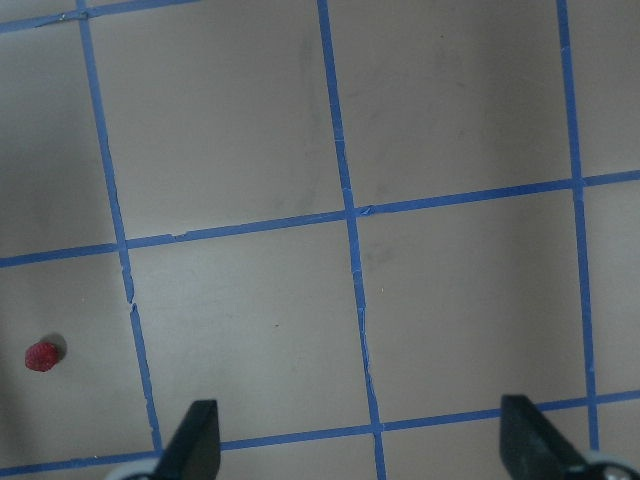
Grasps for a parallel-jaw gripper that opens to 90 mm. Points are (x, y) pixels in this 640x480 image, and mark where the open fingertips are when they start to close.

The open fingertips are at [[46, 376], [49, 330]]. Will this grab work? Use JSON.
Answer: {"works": true}

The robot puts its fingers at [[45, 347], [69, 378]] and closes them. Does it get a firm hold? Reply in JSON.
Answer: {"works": false, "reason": "finger_hits_object"}

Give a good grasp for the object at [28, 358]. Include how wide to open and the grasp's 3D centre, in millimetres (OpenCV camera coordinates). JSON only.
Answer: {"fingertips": [[34, 333], [60, 372]], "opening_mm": 50, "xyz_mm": [-295, 120, 498]}

